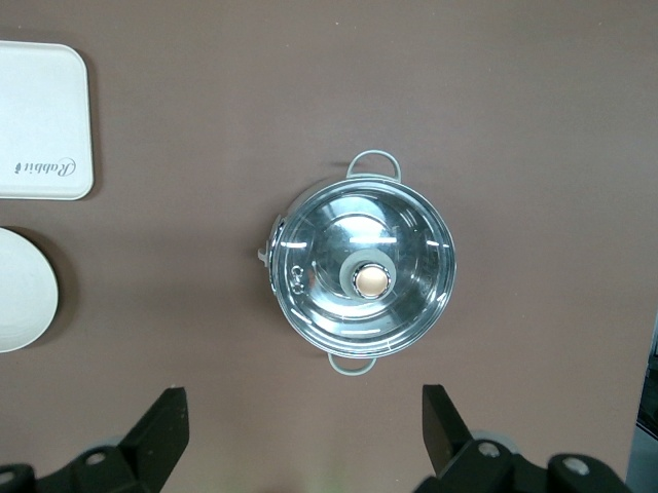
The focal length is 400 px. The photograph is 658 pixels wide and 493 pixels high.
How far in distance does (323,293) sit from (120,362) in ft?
1.181

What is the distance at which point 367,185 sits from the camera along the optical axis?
20.10 inches

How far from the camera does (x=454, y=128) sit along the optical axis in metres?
0.625

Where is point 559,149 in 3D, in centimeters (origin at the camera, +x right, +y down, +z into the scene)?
(37.1, -16.1, 64.2)

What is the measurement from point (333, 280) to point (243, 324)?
176 millimetres

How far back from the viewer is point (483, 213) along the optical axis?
651 millimetres

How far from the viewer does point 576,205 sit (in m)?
0.660

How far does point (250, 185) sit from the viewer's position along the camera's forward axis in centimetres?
61.8

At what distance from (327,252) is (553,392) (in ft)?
1.621

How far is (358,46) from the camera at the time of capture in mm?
595

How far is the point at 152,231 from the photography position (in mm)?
619

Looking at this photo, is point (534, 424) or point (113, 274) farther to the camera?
point (534, 424)

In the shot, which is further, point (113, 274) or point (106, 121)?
point (113, 274)

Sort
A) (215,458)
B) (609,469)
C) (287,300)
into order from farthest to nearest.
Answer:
(215,458) > (287,300) > (609,469)

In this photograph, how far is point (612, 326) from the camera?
70.1 centimetres

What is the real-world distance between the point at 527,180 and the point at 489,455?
636 millimetres

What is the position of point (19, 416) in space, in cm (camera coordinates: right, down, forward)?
(-51.6, 27.9, 65.2)

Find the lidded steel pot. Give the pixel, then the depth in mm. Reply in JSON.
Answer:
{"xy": [362, 269], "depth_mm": 470}
